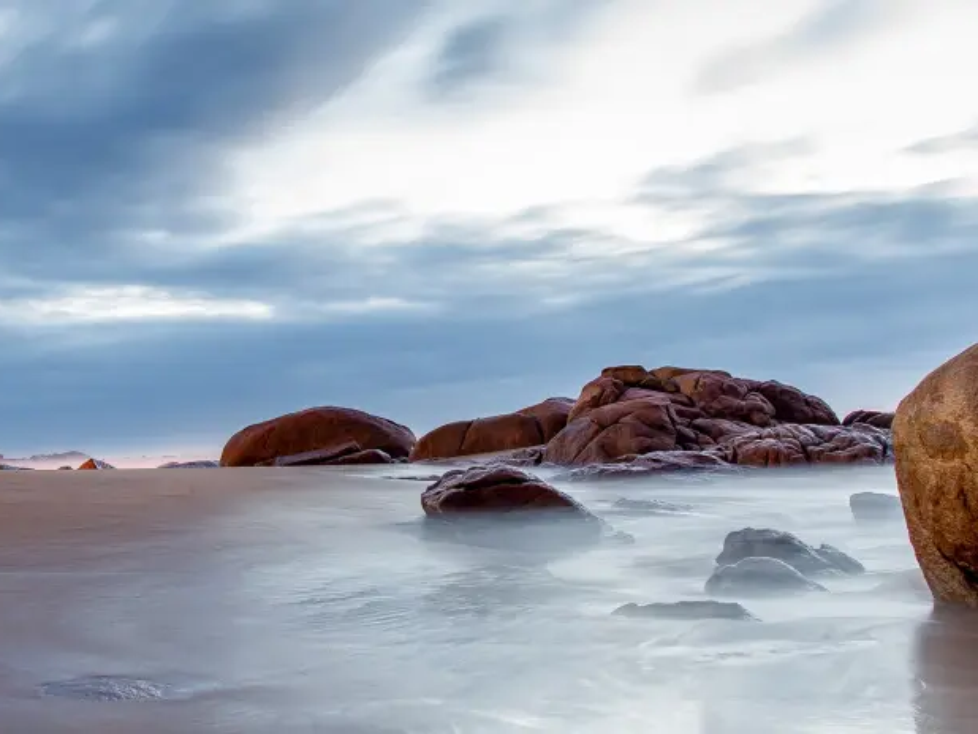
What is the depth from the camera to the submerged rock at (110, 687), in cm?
293.4
